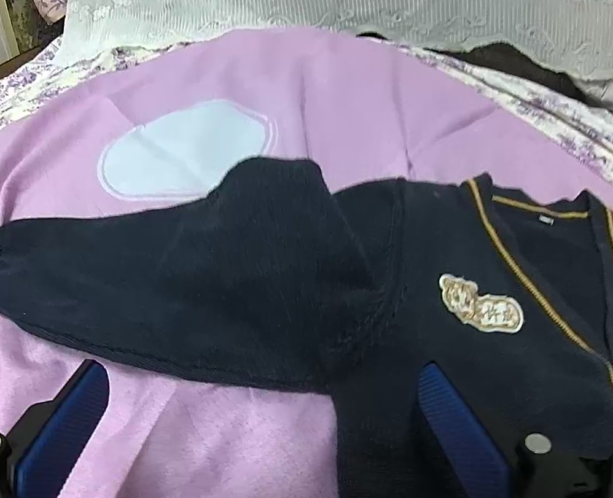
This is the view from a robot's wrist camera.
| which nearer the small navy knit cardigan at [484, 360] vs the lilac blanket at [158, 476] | The lilac blanket. |
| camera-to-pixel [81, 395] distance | 3.4 inches. |
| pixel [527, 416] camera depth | 5.6 inches. |
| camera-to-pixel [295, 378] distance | 6.1 inches. |
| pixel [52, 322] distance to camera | 6.8 inches. |
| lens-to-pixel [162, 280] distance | 7.8 inches. |
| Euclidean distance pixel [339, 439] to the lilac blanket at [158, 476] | 2.9 inches. |
